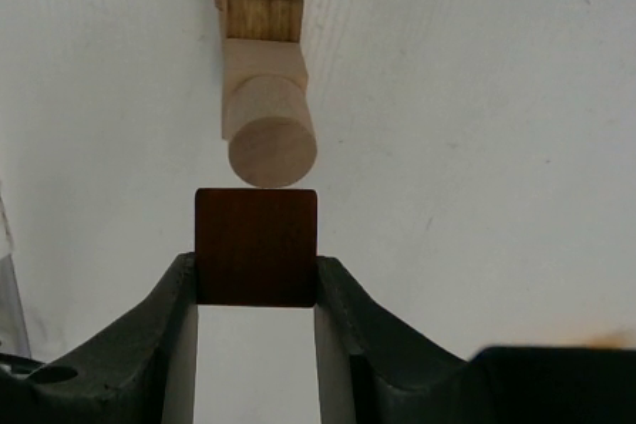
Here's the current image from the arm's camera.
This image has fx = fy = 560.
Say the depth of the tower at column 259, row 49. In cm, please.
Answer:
21.3 cm.
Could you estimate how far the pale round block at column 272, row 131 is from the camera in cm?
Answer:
17.9 cm.
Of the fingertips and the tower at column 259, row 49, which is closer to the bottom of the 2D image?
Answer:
The fingertips.
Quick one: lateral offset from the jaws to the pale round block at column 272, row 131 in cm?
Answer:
Right by 0.3 cm.
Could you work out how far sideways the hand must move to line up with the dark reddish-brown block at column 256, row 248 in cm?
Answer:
Left by 0.1 cm.
